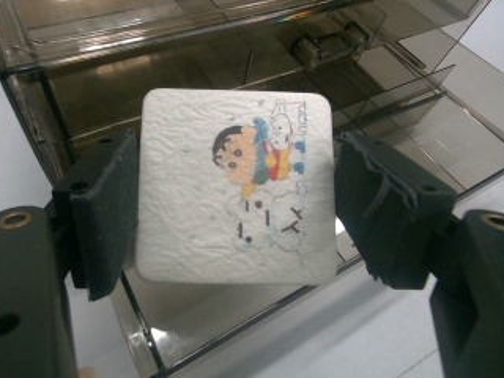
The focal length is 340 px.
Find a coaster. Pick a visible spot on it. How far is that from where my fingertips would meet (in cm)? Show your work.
Where the fingertips would meet: at (229, 174), depth ≈ 10.8 cm
Coaster: at (235, 216), depth ≈ 8.9 cm
Ahead = object depth − fingertip depth = 8.9 − 10.8 = -1.9 cm
Right of the fingertips ≈ 0.1 cm
Down from the fingertips ≈ 1.2 cm
Total distance = √(ahead² + right² + down²) = √((-1.9)² + 0.1² + 1.2²) = 2.2 cm
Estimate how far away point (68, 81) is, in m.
0.11
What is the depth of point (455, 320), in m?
0.06
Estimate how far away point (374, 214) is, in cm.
7.7
